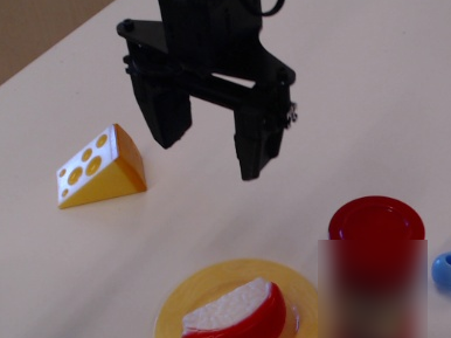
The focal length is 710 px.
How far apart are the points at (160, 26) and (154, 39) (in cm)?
1.2
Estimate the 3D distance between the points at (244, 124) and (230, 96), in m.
0.02
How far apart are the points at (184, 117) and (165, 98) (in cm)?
2.4
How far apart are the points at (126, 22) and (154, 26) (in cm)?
1.5
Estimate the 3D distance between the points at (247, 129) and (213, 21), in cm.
5.4
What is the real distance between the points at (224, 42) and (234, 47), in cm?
1.0
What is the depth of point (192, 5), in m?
0.32
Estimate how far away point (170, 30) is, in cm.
33.5
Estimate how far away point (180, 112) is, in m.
0.40
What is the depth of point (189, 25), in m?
0.33
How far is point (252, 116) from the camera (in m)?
0.34
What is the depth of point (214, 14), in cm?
32.2
